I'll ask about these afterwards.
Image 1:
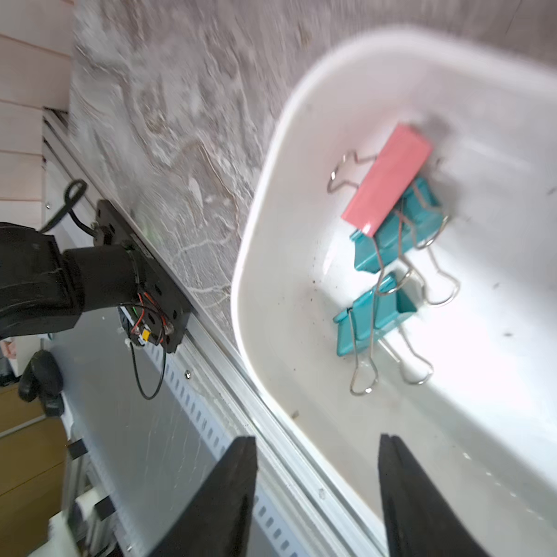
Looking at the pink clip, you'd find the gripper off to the left in this shot.
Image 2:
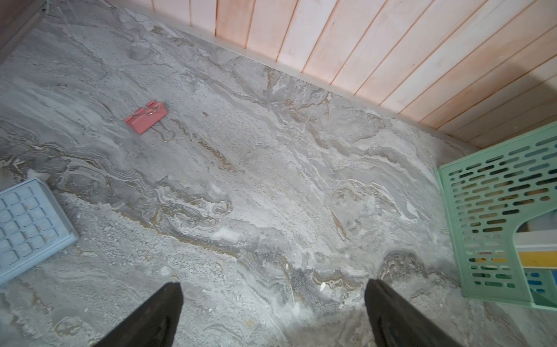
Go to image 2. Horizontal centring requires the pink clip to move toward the right.
